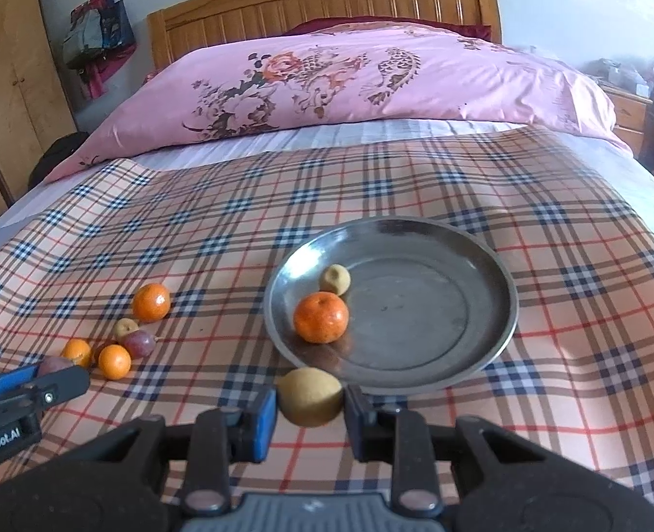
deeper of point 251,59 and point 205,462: point 251,59
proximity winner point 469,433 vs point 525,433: point 469,433
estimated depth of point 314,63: 80.8 cm
